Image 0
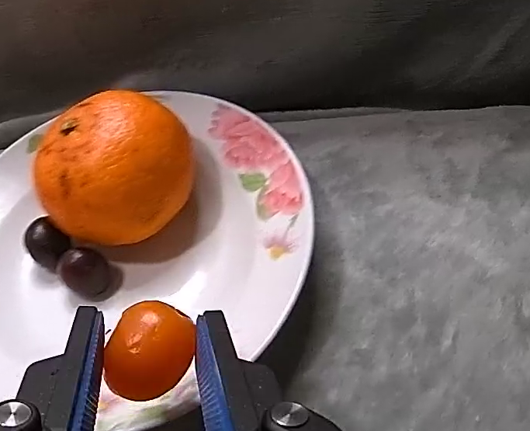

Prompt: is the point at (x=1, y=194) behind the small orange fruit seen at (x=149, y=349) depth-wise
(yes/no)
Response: yes

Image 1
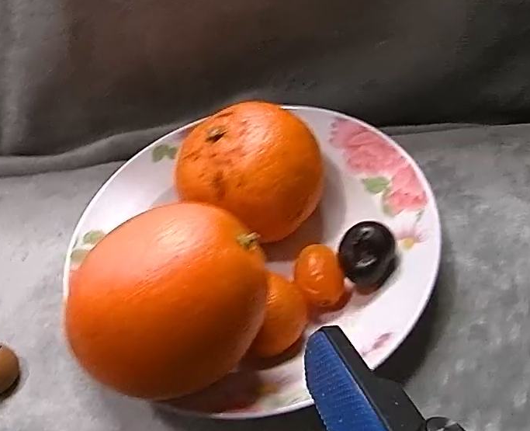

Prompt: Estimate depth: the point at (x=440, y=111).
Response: 285 mm

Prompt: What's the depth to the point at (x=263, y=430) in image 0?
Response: 81 mm

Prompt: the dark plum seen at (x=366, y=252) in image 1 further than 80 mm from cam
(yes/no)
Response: yes

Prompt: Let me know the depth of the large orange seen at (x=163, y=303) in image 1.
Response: 133 mm

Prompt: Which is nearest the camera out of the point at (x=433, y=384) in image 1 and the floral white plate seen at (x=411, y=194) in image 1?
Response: the point at (x=433, y=384) in image 1

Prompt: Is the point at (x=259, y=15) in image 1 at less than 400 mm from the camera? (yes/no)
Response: yes

